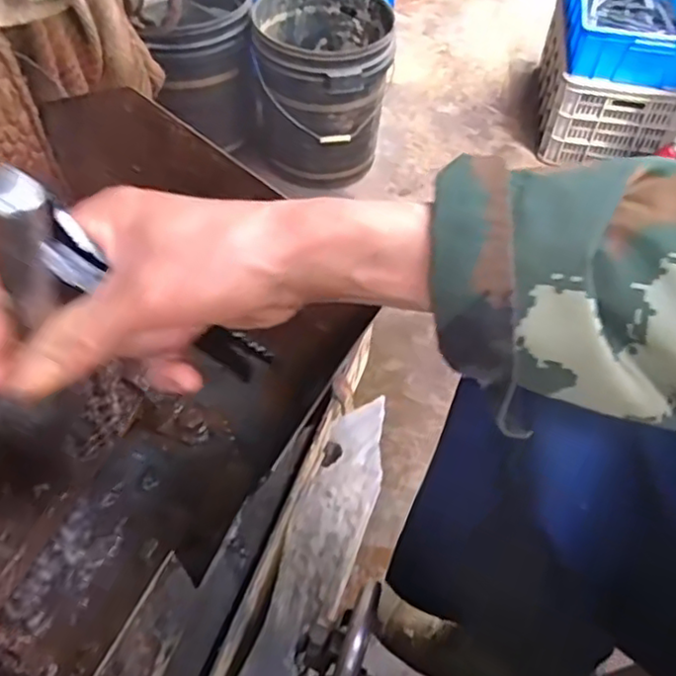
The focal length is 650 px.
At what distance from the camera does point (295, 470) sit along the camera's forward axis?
491 millimetres

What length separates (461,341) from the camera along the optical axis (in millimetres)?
295

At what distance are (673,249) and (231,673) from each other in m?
0.35

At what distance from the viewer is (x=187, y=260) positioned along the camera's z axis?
269 millimetres

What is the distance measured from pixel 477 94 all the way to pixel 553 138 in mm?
364

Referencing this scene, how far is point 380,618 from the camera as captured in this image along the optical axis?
0.74 meters

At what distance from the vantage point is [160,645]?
0.36m

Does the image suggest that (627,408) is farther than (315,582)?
No

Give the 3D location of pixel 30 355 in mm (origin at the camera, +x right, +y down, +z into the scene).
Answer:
(-125, 6, 267)

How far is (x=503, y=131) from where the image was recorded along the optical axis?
82.39 inches

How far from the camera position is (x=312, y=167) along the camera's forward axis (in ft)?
6.01

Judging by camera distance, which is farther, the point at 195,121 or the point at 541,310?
the point at 195,121

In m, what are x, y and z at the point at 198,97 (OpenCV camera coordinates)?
(-0.386, -0.665, 1.752)

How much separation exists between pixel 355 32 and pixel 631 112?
820 millimetres

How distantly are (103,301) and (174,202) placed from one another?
0.06 metres

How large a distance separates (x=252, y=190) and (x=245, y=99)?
1.40 metres

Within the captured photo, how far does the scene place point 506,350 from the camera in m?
0.28

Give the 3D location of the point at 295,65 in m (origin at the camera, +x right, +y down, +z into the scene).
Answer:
(-0.106, -0.669, 1.551)

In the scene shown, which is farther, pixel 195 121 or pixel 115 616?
pixel 195 121

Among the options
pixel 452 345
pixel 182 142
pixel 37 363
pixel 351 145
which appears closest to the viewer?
pixel 37 363

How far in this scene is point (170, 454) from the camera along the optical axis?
56.4cm

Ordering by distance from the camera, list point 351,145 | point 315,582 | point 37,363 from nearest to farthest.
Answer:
point 37,363 < point 315,582 < point 351,145
